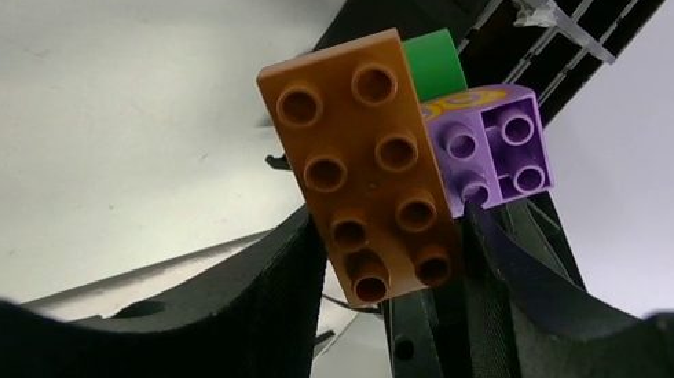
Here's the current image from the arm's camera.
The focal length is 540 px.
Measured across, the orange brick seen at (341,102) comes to 3.0cm.
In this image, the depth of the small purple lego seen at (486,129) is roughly 15.5cm.
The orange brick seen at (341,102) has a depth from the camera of 11.2cm.
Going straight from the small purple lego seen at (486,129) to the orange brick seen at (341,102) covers 5.6cm.
